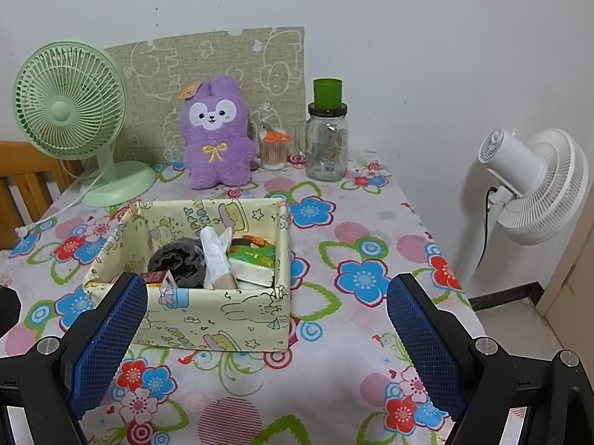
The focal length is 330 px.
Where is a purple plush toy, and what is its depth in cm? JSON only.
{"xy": [213, 123], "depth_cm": 60.4}
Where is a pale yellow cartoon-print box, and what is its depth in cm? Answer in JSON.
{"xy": [186, 319], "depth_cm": 28.0}
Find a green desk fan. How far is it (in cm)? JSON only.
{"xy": [70, 91], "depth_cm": 44.4}
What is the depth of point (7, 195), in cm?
77.0
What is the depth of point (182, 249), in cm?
34.7
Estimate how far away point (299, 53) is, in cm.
63.9
